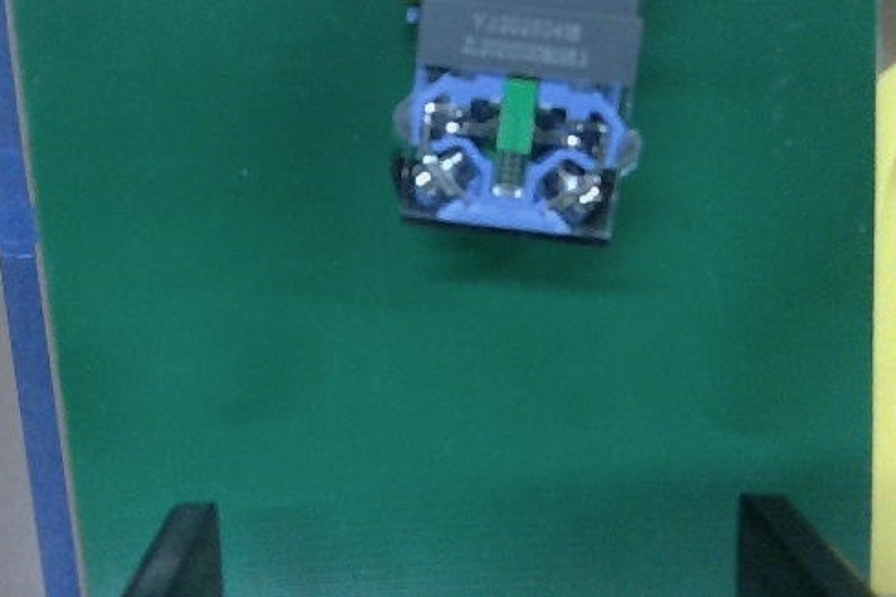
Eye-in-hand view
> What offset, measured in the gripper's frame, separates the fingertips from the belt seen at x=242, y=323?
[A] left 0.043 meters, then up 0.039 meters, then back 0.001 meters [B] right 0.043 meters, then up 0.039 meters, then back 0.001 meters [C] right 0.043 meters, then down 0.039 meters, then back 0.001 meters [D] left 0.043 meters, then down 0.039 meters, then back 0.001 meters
A
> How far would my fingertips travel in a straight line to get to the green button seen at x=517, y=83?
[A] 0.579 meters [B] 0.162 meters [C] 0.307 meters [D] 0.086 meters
D
